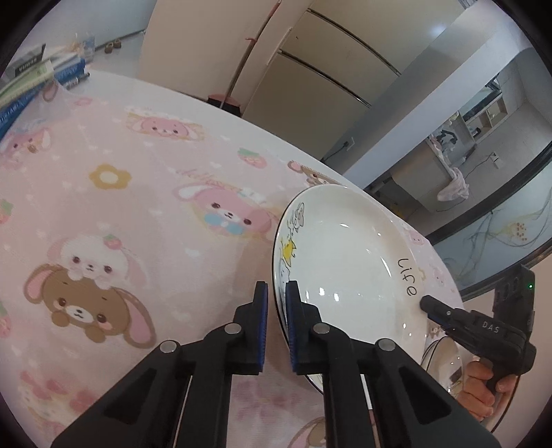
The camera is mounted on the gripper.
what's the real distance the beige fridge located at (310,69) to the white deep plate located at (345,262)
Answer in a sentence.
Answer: The segment joining the beige fridge located at (310,69) and the white deep plate located at (345,262) has a length of 89.9 cm.
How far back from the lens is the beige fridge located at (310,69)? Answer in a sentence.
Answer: Measured from the camera, the beige fridge located at (310,69) is 70.4 cm away.
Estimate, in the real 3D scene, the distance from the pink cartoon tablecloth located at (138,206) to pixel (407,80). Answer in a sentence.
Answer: The vector from the pink cartoon tablecloth located at (138,206) to pixel (407,80) has a length of 153.0 cm.
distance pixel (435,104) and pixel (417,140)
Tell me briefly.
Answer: Between pixel (435,104) and pixel (417,140), the distance is 27.9 cm.
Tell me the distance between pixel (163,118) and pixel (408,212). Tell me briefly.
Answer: The estimated distance from pixel (408,212) to pixel (163,118) is 243.1 cm.
